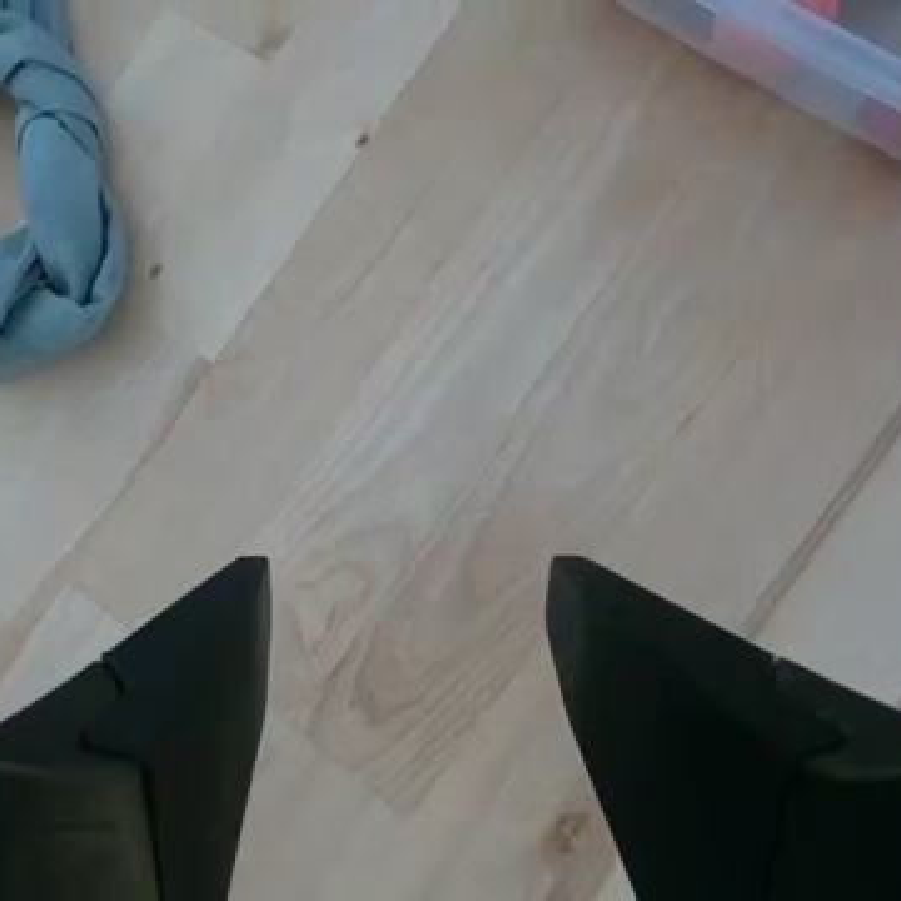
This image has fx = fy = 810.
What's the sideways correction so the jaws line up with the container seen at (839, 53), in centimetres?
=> right by 11.7
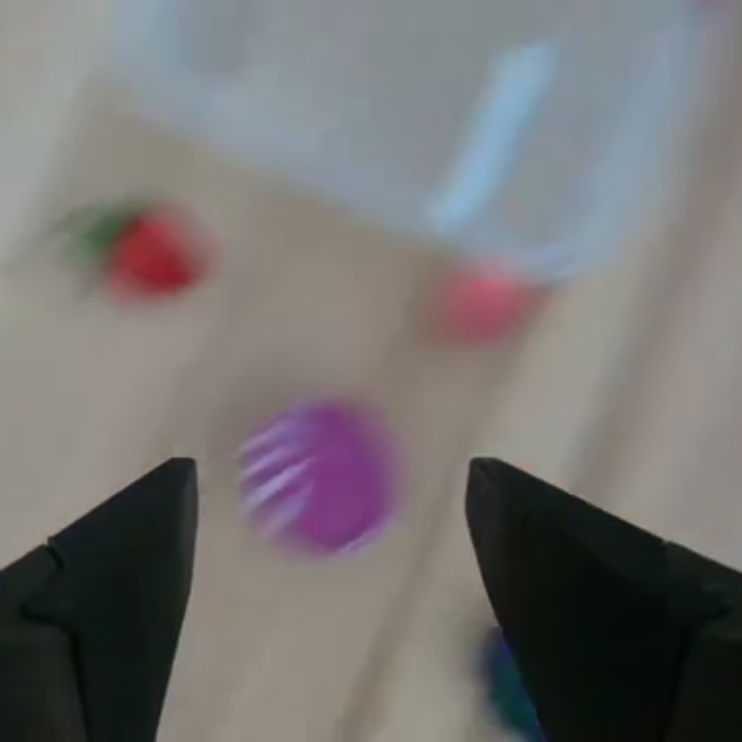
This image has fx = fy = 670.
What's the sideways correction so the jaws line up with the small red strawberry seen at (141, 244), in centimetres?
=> left by 6.1
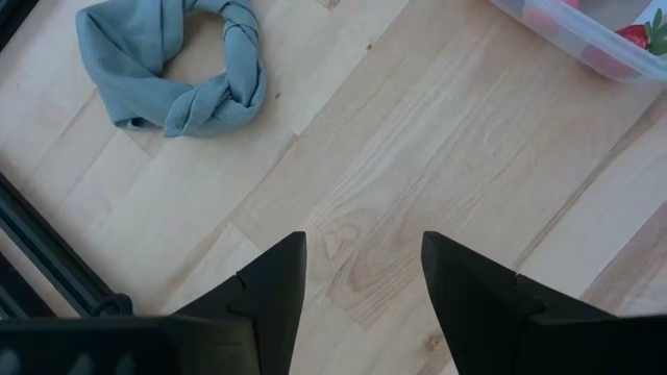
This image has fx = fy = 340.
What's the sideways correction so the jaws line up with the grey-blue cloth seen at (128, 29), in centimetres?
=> left by 18.4
